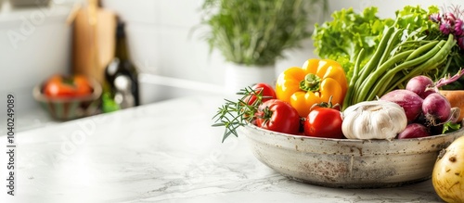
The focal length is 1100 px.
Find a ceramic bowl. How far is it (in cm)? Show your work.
Pixel: (70, 103)
Opposite edges: (41, 105), (99, 102)
Apparent span = sqrt((99 - 41)^2 + (105 - 102)^2) = 58 px
Physical span: about 14.6 cm
Depth = focal length * physical span / apparent span = 1100 * 14.6 / 58 = 276.9 cm
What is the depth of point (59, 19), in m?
2.839
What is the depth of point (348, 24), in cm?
191.2
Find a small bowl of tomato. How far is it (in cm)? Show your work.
Pixel: (69, 96)
Opposite edges: (32, 94), (99, 97)
Apparent span = sqrt((99 - 32)^2 + (97 - 94)^2) = 67 px
Physical span: about 16.7 cm
Depth = focal length * physical span / apparent span = 1100 * 16.7 / 67 = 274.2 cm
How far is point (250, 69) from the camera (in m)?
2.340
